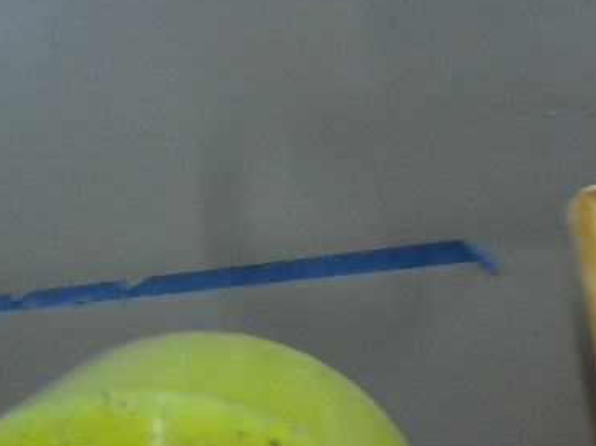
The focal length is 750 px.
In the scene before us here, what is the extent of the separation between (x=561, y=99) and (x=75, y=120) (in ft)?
0.846

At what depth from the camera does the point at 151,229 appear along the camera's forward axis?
1.285 ft

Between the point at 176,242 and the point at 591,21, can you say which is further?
the point at 176,242

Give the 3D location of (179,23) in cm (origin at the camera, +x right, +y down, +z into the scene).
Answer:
(-6.1, -10.3, 39.1)

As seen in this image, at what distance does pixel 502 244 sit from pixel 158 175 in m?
0.181

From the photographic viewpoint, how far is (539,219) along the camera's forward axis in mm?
302

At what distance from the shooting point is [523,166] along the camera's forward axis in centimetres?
30.6

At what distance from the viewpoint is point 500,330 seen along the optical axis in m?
0.307

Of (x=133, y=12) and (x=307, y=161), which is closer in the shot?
(x=307, y=161)

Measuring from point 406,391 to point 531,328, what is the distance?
0.201 ft

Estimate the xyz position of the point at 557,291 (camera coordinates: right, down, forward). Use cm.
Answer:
(10.5, 2.8, 29.8)

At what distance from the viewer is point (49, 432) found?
0.110m

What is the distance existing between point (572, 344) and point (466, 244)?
0.059 metres

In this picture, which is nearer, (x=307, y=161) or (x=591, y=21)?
(x=591, y=21)

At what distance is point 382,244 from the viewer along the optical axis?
33.4cm

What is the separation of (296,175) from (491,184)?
93 millimetres

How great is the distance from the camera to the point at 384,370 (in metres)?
0.330

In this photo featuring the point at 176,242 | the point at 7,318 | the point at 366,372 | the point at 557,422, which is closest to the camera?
the point at 557,422

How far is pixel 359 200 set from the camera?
0.340 meters

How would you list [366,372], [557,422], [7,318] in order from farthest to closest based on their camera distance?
[7,318] > [366,372] > [557,422]

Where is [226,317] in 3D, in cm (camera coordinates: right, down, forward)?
(-3.4, 4.6, 36.8)

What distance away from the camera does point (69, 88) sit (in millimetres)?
423

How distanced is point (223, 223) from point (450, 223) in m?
0.115
